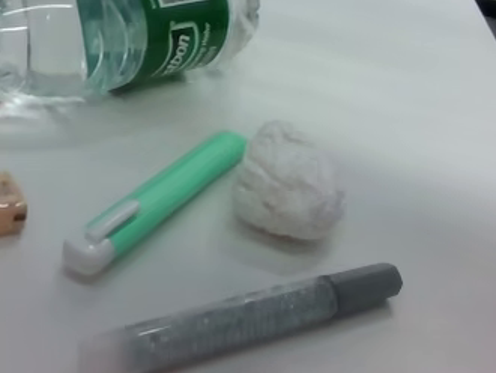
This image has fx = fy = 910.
1. Looking at the picture, what's the actual width of the white paper ball near <287, 196>?
Options: 8.3 centimetres | 2.0 centimetres | 16.6 centimetres | 4.1 centimetres
4.1 centimetres
2. how far is the white paper ball near <287, 196> from the bottle near <81, 27> in real life
Options: 10.9 centimetres | 4.6 centimetres | 3.0 centimetres | 7.1 centimetres
10.9 centimetres
